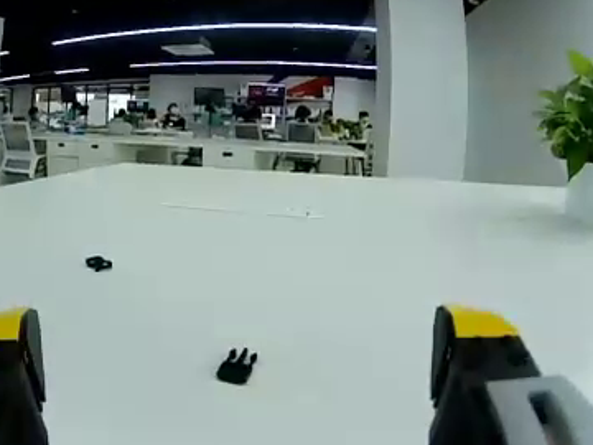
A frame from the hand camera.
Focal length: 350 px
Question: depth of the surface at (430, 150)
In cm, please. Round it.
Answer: Its depth is about 315 centimeters.

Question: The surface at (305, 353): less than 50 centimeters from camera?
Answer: Yes.

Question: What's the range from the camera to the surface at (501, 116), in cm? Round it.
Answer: Close to 290 centimeters.

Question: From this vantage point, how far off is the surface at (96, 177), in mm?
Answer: Somewhere near 858 millimeters.

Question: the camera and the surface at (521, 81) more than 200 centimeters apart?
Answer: Yes.

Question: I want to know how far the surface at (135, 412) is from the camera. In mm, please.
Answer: 159 millimeters, roughly.

